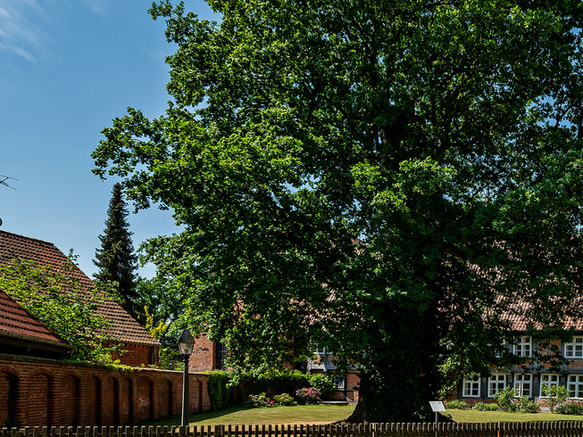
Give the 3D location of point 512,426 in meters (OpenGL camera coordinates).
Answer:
(5.22, -4.88, -20.23)

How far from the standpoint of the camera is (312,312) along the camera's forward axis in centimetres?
2064

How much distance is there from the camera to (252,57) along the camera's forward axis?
19853 millimetres

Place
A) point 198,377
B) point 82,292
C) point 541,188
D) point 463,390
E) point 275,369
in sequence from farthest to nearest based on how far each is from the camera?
point 463,390 > point 198,377 > point 82,292 > point 275,369 > point 541,188

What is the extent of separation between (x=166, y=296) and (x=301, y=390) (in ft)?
73.3

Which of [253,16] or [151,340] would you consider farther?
[151,340]

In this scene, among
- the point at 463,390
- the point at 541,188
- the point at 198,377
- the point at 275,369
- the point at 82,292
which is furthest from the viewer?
the point at 463,390

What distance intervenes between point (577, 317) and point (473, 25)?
7.84 metres

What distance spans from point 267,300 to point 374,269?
7.84ft

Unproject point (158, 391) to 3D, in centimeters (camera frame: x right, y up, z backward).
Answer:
(-431, -569, -3036)

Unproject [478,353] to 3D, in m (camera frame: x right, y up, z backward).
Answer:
(4.66, -3.34, -21.27)

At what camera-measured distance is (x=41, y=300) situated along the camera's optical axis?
24752 millimetres

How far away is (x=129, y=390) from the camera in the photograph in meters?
27.2

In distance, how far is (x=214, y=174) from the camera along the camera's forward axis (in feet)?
60.9

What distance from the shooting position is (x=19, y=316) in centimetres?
2306

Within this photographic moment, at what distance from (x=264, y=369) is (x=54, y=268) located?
36.4ft

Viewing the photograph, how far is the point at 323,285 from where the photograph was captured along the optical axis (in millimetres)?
19966

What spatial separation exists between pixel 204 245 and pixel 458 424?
705 centimetres

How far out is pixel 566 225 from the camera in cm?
1907

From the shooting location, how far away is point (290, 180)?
62.8 feet

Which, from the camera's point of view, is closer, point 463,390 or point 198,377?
point 198,377

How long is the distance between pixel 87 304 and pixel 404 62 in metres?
12.6

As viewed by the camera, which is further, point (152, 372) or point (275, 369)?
point (152, 372)
